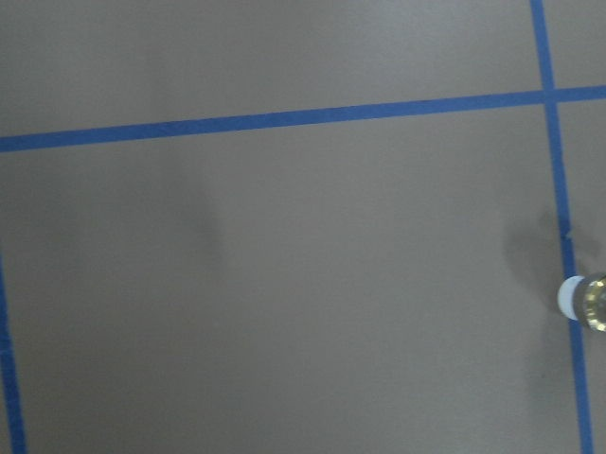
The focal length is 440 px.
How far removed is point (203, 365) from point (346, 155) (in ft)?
0.59

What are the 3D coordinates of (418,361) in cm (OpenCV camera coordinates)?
(8.4, 9.6, 31.8)

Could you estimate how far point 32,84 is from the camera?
0.29 meters

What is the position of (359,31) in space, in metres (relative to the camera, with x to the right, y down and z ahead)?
(0.040, -0.140, 0.312)

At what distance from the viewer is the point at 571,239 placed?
1.068ft

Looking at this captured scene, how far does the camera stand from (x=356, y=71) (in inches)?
12.28

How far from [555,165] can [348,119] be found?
0.16 meters

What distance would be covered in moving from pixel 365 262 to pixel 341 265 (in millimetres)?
17

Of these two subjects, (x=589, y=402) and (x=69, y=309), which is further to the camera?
(x=589, y=402)

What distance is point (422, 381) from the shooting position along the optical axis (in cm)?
31.8

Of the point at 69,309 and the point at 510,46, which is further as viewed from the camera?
the point at 510,46

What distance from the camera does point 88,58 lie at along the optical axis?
29.8cm

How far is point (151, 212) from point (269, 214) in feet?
0.26

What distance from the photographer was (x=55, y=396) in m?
0.30

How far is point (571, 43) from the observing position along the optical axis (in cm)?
32.4

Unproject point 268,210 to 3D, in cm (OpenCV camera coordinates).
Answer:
(-2.4, -1.3, 30.9)

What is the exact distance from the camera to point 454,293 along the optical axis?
0.32 metres

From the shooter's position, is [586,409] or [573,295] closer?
[573,295]

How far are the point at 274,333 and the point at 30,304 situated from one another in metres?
0.17

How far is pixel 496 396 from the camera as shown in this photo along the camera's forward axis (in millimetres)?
323

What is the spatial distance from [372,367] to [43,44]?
31.9 centimetres
